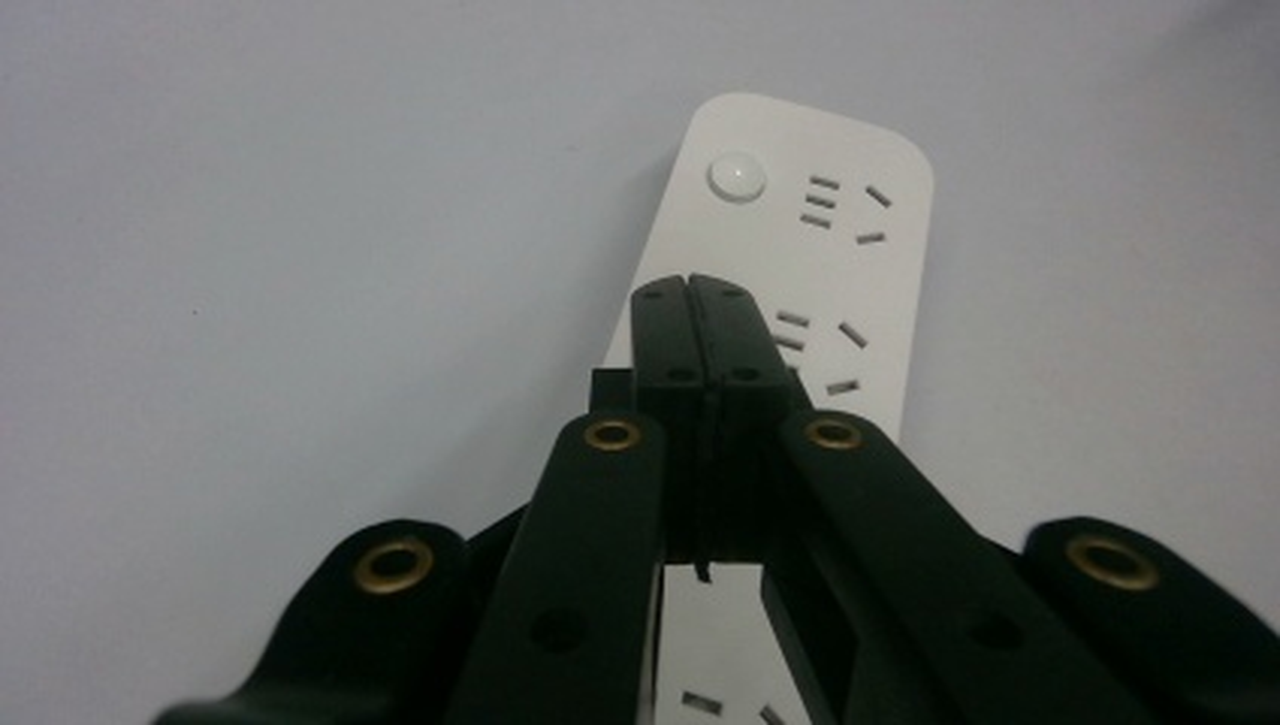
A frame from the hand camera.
Prompt: Jaw opening for the round button @ column 735, row 176 in metres?
Response: I'd say 0.015 m.

Prompt: Give me the range from the camera to the power strip @ column 843, row 258. Give it in metres.
Response: Estimated at 0.164 m.

